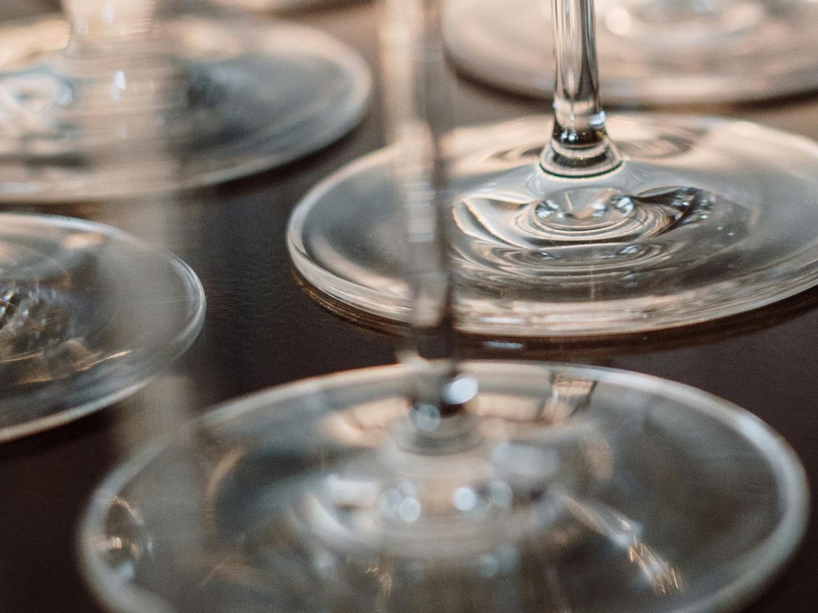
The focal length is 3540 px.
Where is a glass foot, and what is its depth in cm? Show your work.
Position in the image: (445, 526)
Opposite edges: (83, 550), (802, 502)
Span in the image = √((802 - 83)² + (550 - 502)²) = 721 px
Physical span ≈ 8.0 cm
Depth = focal length × physical span / span in the image = 3540 × 8.0 / 721 = 39.3 cm
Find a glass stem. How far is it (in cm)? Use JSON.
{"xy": [413, 9], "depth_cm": 38.0}
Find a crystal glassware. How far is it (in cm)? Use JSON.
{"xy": [586, 168], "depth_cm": 49.4}
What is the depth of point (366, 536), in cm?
39.2
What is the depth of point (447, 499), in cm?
39.8
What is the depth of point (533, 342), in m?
0.446
